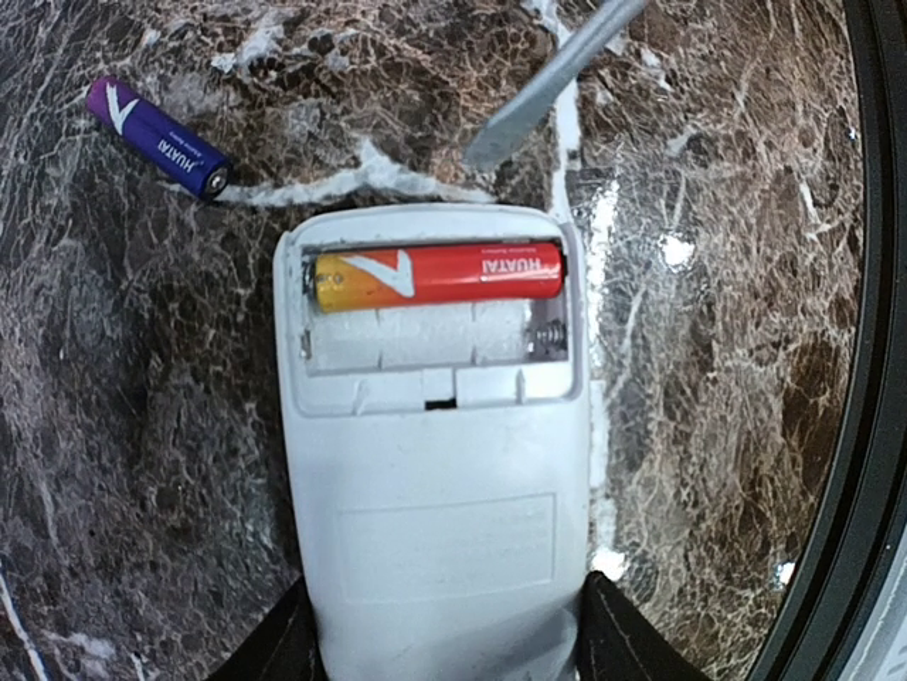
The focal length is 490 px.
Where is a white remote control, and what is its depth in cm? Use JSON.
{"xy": [440, 539], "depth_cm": 7.8}
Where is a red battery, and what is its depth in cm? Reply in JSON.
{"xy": [440, 274], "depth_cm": 8.1}
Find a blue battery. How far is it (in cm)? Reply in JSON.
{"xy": [159, 135], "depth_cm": 8.0}
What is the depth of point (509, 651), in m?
0.080
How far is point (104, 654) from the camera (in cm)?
9.3
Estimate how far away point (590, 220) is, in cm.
9.6
